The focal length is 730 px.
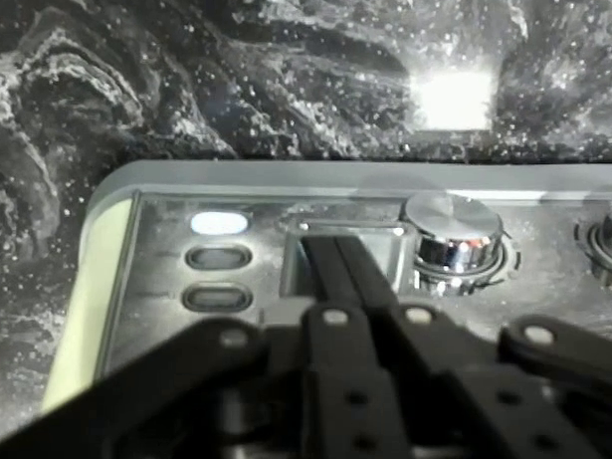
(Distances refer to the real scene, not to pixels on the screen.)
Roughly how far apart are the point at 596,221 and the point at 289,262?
0.11 m

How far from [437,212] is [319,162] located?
0.05m

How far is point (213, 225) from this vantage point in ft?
0.69

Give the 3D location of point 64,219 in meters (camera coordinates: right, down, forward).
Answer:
(-0.087, -0.003, 0.253)

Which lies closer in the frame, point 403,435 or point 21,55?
point 403,435

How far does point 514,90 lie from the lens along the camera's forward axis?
9.85 inches

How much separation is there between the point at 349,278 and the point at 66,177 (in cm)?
13.6

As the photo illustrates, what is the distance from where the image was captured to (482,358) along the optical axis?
0.400 feet

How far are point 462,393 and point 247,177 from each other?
0.14 meters

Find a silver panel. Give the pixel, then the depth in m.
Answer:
(152,324), 0.174 m

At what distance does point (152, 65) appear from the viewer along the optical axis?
0.23m

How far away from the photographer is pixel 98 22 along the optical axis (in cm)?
21.9

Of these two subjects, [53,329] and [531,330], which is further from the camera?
[53,329]

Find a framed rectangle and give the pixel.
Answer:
(385, 245)

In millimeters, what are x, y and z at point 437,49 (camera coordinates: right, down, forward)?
(41, -57, 238)

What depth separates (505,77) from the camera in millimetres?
247

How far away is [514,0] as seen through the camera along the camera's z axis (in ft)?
0.77

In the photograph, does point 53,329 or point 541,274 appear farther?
point 53,329

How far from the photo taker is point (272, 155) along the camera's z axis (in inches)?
9.86
